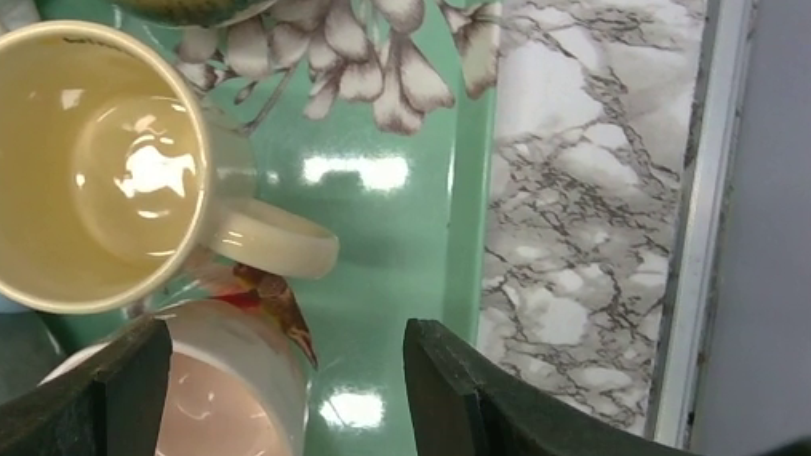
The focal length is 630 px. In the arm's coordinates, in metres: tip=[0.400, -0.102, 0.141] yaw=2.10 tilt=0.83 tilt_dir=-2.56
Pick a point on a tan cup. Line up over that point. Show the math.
Tan cup: at (79, 157)
Where the gripper would land: (309, 280)
Gap right in the picture: about -0.093 m
Gap up in the picture: about 0.052 m
Picture right, in the arm's axes = (cos(yaw), sin(yaw)) = (cos(2.10), sin(2.10)) = (-0.505, 0.863)
Picture up, in the arm's axes = (-sin(yaw), cos(yaw)) = (-0.863, -0.505)
Move = gap right * picture right + gap up * picture up = -0.093 * (-0.505, 0.863) + 0.052 * (-0.863, -0.505) = (0.002, -0.107) m
Target = tip + move = (0.400, -0.102) + (0.002, -0.107) = (0.402, -0.209) m
Length of the move = sqrt(0.002^2 + (-0.107)^2) = 0.107 m
Lined up before moving (within 0.02 m)? 0.107 >= 0.02, so no
